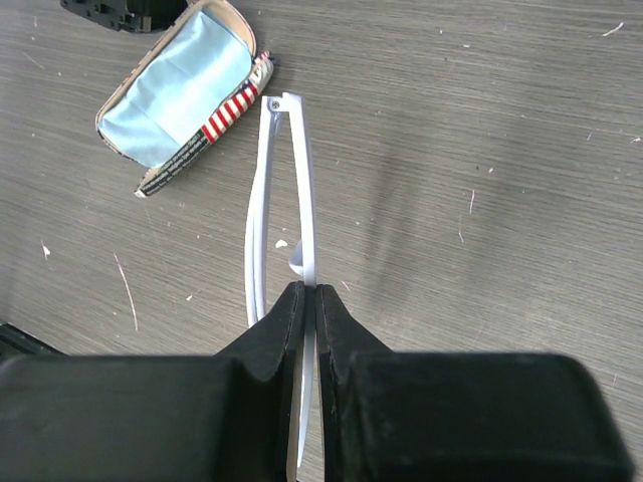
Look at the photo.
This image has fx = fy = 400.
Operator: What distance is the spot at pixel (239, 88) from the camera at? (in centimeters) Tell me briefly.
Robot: That's 31.4 cm.
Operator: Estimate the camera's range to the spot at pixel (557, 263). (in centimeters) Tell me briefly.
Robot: Maybe 26.6 cm.
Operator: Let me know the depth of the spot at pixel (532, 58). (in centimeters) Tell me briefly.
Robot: Maybe 26.6 cm.
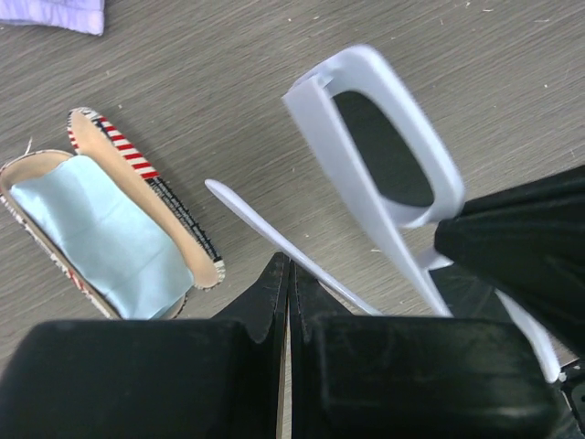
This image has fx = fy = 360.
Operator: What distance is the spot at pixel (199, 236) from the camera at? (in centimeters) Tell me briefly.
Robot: That's 24.5 cm.
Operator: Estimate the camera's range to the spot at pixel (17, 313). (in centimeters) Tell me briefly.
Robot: Maybe 29.2 cm.
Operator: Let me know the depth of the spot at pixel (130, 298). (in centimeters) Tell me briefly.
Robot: Maybe 25.7 cm.
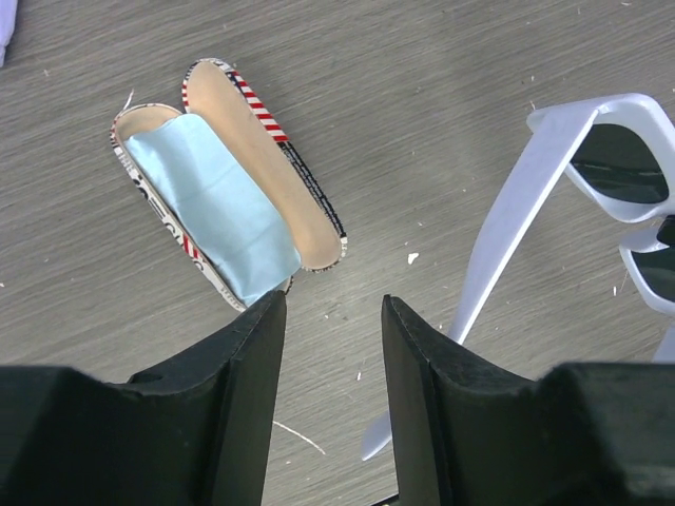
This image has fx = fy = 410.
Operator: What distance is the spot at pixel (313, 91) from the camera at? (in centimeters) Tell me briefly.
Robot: That's 30.6 cm.
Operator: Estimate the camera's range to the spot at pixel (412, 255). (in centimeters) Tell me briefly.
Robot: Maybe 33.0 cm.
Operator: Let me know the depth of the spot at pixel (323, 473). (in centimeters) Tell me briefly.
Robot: Maybe 34.6 cm.
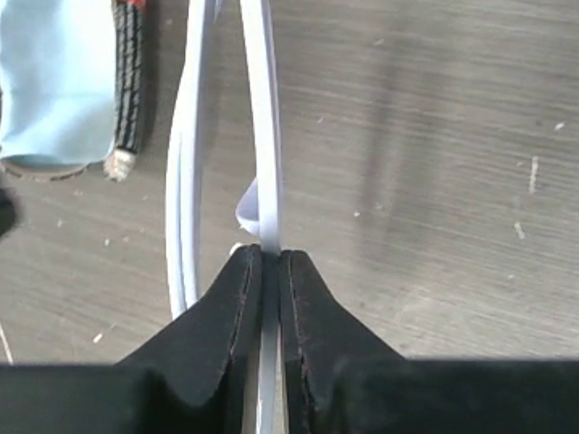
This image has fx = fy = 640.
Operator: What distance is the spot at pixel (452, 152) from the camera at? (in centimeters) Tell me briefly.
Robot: That's 30.3 cm.
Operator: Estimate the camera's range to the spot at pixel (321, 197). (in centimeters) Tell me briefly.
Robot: Maybe 32.5 cm.
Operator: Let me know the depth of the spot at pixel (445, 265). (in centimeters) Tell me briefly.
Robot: Maybe 30.9 cm.
